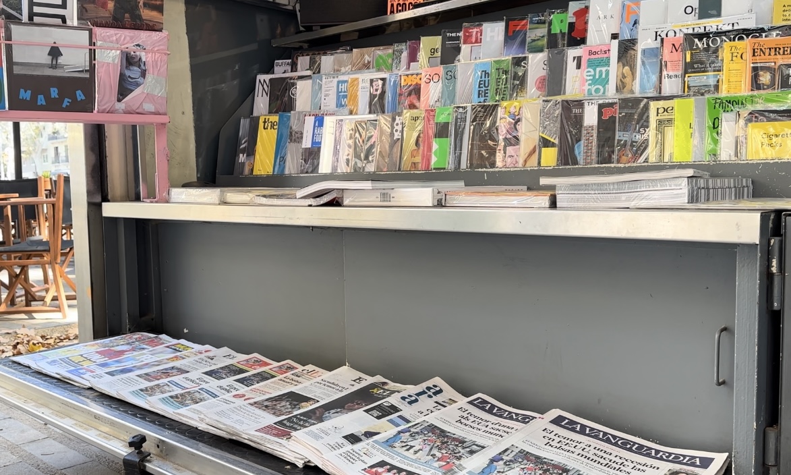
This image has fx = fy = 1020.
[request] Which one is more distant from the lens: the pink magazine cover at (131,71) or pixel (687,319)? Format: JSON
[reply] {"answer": "pink magazine cover at (131,71)"}
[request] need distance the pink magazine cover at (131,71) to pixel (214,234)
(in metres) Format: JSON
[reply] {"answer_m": 0.563}
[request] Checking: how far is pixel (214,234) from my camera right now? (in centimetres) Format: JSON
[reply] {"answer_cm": 324.0}
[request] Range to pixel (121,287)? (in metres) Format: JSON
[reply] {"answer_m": 3.497}
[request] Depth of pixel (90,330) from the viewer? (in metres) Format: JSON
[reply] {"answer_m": 3.488}
